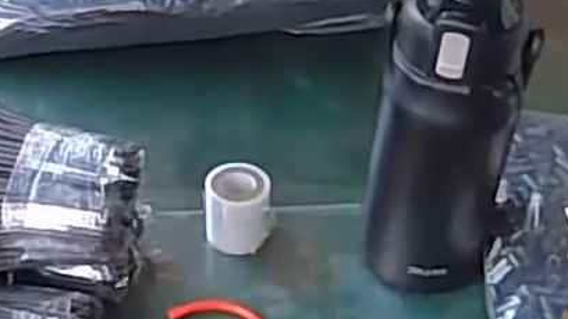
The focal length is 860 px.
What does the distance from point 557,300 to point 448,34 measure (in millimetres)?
211

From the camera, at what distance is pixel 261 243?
0.64m

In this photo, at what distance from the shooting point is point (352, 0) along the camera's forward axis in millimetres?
798

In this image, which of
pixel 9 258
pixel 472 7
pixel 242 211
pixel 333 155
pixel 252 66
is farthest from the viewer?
pixel 252 66

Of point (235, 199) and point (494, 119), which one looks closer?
point (494, 119)

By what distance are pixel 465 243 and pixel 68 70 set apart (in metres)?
0.43

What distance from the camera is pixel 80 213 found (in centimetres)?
51.0

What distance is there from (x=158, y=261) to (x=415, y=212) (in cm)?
19.3

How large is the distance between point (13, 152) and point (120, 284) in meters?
0.12

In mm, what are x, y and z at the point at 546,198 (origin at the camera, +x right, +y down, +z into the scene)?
(196, 29, 641)

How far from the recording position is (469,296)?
625mm

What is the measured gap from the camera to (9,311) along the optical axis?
53.8 cm

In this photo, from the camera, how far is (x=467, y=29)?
481 millimetres

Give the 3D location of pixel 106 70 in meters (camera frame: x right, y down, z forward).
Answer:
(-0.172, -0.086, 0.832)

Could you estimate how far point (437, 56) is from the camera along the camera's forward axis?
1.623 ft

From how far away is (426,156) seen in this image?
558 millimetres

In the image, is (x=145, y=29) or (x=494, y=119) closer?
(x=494, y=119)

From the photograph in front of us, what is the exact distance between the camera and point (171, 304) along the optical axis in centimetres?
62.1

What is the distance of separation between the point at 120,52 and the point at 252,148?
7.36 inches

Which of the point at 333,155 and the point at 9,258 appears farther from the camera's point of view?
the point at 333,155

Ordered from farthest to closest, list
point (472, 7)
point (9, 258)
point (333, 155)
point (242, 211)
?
point (333, 155), point (242, 211), point (9, 258), point (472, 7)

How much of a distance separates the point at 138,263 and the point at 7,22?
304 millimetres

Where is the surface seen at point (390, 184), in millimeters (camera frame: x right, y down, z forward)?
(74, 17, 596)
